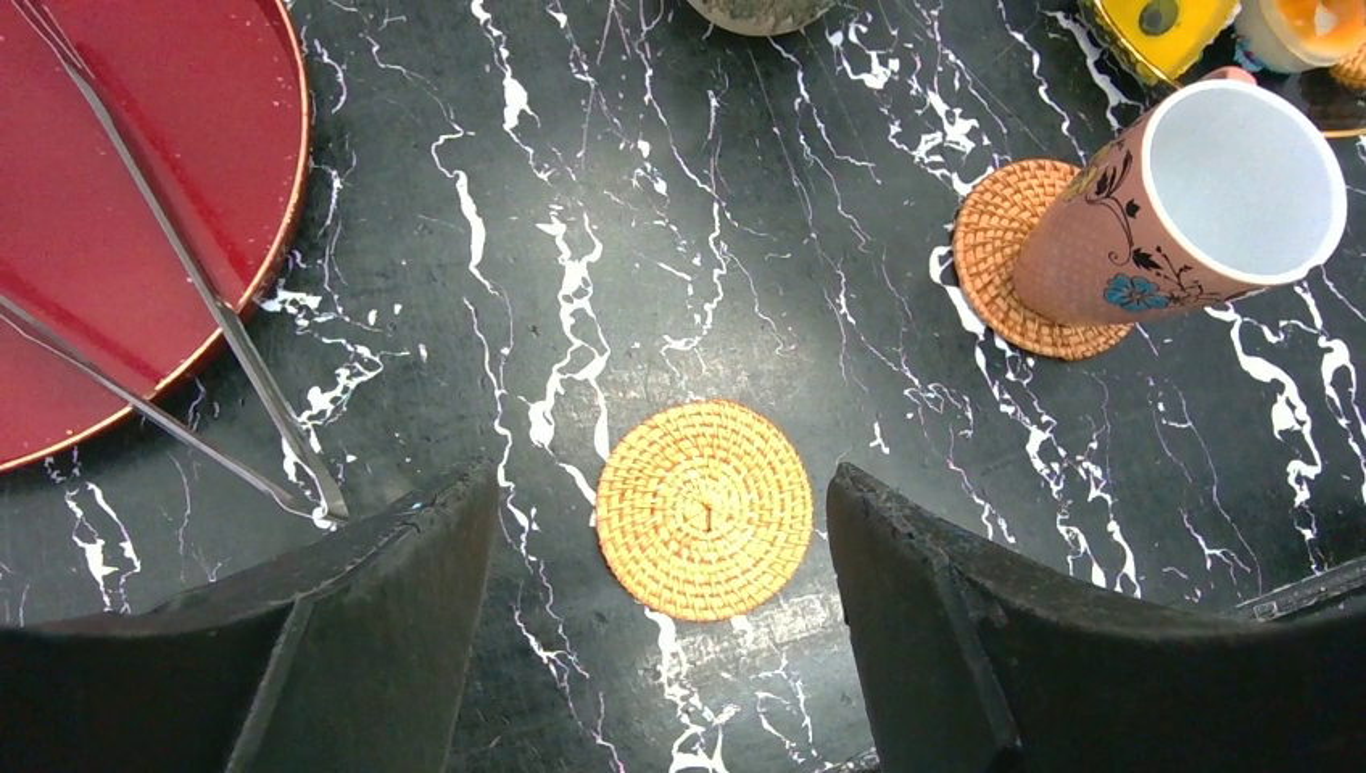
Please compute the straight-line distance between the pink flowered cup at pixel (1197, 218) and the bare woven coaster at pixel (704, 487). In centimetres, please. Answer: It's about 23.5 centimetres.
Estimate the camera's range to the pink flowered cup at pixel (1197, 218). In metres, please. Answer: That's 0.283 metres.
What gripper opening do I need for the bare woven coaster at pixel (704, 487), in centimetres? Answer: Probably around 9.9 centimetres.
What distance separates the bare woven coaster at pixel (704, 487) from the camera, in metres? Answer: 0.318 metres, roughly.
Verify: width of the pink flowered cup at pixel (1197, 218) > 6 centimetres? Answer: yes
